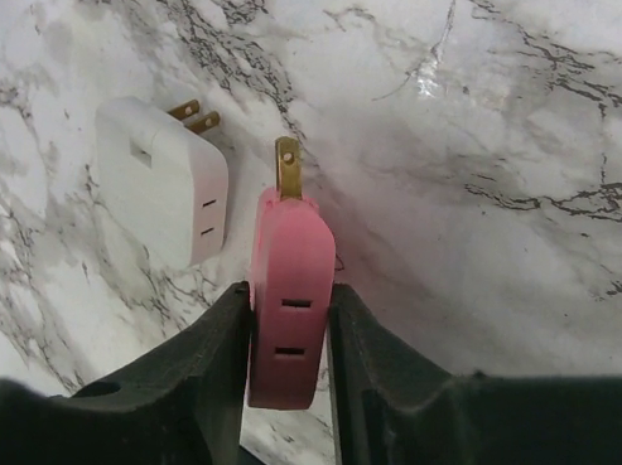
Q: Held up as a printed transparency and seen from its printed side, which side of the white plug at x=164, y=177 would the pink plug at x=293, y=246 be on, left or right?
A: right
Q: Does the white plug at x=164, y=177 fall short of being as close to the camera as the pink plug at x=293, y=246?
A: yes
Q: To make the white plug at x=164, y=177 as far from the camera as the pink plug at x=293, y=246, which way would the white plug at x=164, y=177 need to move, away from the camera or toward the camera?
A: toward the camera
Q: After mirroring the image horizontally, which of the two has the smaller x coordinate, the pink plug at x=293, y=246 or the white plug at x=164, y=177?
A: the pink plug
